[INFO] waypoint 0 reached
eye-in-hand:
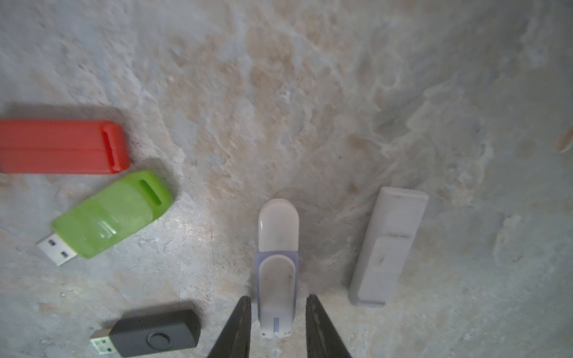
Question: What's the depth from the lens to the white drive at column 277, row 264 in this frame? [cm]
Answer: 8.4 cm.

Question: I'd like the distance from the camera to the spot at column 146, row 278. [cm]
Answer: 9.7 cm.

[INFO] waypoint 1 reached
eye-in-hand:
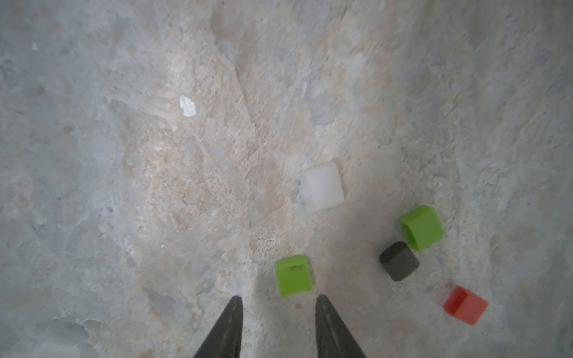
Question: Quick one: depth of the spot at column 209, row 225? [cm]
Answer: 11.0 cm.

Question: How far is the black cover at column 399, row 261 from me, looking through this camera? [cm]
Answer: 11.3 cm.

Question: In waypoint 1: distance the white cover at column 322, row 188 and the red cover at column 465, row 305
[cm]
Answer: 11.3 cm.

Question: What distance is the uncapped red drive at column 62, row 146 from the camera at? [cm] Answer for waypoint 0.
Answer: 6.7 cm.

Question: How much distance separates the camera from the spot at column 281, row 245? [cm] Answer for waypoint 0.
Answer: 8.3 cm.

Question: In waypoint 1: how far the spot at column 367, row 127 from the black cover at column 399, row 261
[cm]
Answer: 7.1 cm.

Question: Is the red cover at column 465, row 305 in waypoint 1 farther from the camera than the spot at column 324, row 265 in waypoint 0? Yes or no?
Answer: Yes.

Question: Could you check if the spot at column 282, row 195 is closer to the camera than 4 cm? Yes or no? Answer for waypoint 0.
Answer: No.

